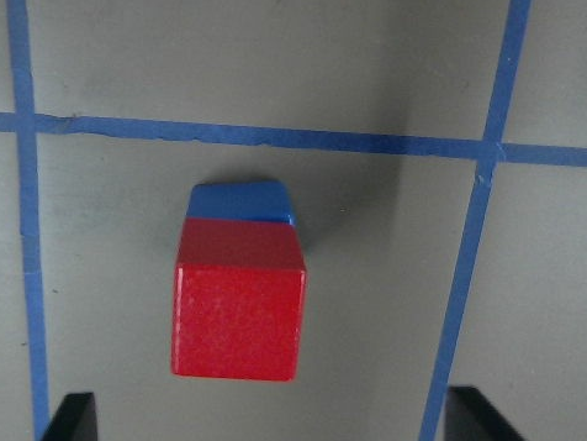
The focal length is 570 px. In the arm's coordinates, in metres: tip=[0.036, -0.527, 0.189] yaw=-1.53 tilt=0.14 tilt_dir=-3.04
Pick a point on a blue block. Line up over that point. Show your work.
Blue block: at (255, 201)
Going straight down, the gripper lands at: (252, 297)
Error right in the image ≈ 0.006 m
Error up in the image ≈ 0.018 m
Image right, in the arm's axes = (cos(yaw), sin(yaw)) = (cos(-1.53), sin(-1.53)) = (0.041, -0.999)
Image up, in the arm's axes = (-sin(yaw), cos(yaw)) = (0.999, 0.041)
Move = error right * image right + error up * image up = 0.006 * (0.041, -0.999) + 0.018 * (0.999, 0.041) = (0.018, -0.005) m
Target = tip + move = (0.036, -0.527) + (0.018, -0.005) = (0.054, -0.532) m
Distance to move = sqrt(0.018^2 + (-0.005)^2) = 0.019 m
Lined up before moving (within 0.02 m)? 0.019 < 0.02, so yes
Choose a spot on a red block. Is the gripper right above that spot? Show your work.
Red block: at (239, 269)
Going straight down, the gripper lands at: (252, 297)
Error right in the image ≈ -0.006 m
Error up in the image ≈ 0.011 m
Image right, in the arm's axes = (cos(yaw), sin(yaw)) = (cos(-1.53), sin(-1.53)) = (0.041, -0.999)
Image up, in the arm's axes = (-sin(yaw), cos(yaw)) = (0.999, 0.041)
Move = error right * image right + error up * image up = -0.006 * (0.041, -0.999) + 0.011 * (0.999, 0.041) = (0.011, 0.006) m
Target = tip + move = (0.036, -0.527) + (0.011, 0.006) = (0.047, -0.521) m
Distance to move = sqrt(0.011^2 + 0.006^2) = 0.013 m
Lined up (within 0.02 m)? 0.013 < 0.02, so yes
